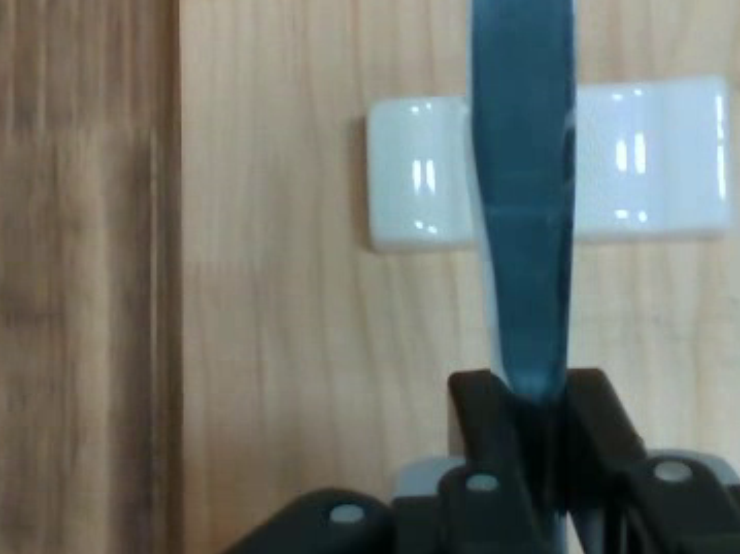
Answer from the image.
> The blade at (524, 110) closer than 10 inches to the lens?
yep
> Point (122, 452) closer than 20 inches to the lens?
yep
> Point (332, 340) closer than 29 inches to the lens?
yep
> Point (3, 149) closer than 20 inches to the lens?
yep
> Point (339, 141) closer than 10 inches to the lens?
nope
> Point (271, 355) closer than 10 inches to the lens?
nope
